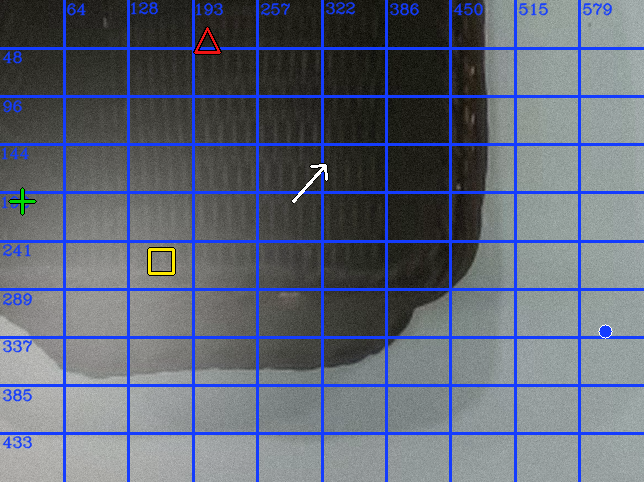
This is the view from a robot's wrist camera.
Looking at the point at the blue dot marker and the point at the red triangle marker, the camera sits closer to the point at the blue dot marker.
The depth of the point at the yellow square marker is 58.0 centimeters.
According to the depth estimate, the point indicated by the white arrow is 60.1 centimeters from the camera.
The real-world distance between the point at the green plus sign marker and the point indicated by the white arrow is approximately 13.1 centimeters.
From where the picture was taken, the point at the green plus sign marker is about 55.1 centimeters away.
